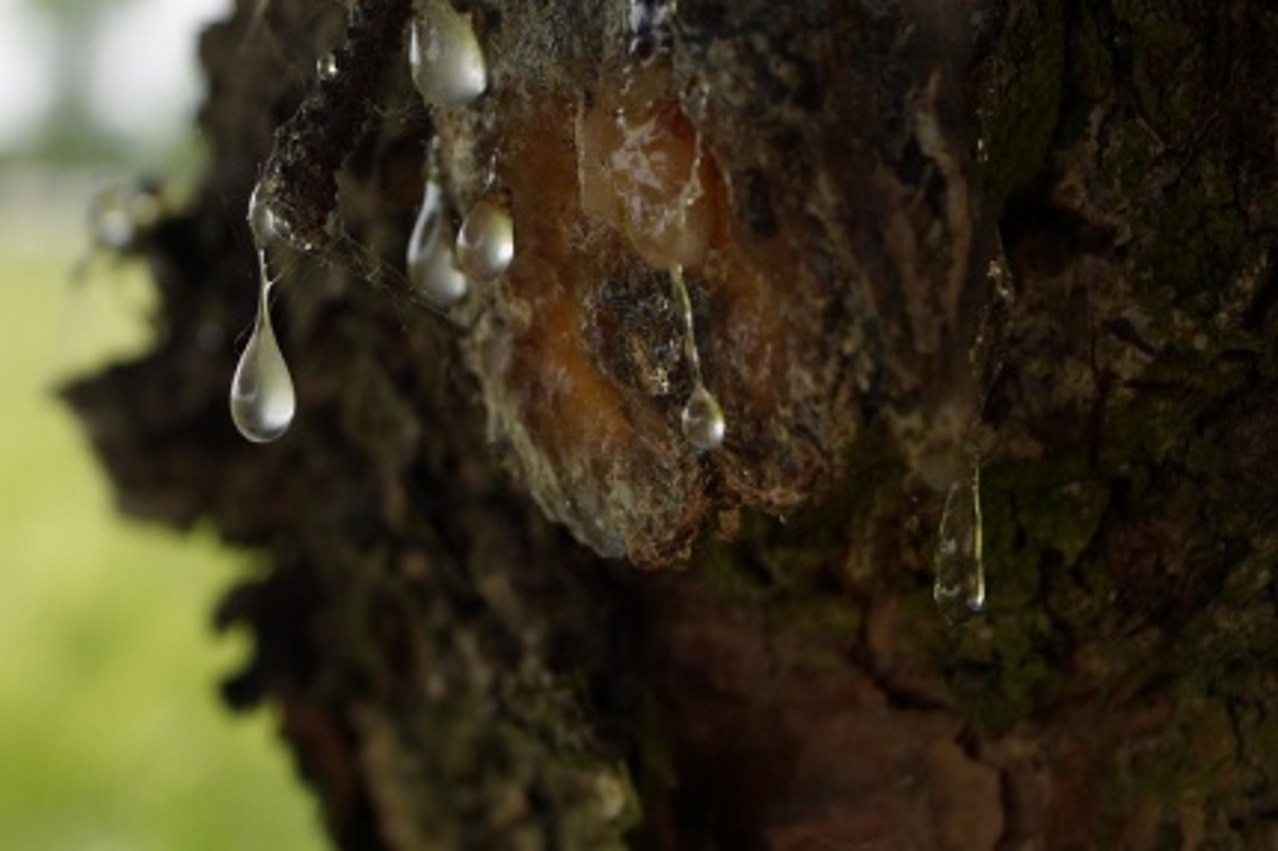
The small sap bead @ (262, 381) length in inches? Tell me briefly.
Probably 0.7 inches.

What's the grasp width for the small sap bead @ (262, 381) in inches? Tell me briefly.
Somewhere near 0.2 inches.

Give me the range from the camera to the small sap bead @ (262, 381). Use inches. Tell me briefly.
Roughly 8.9 inches.

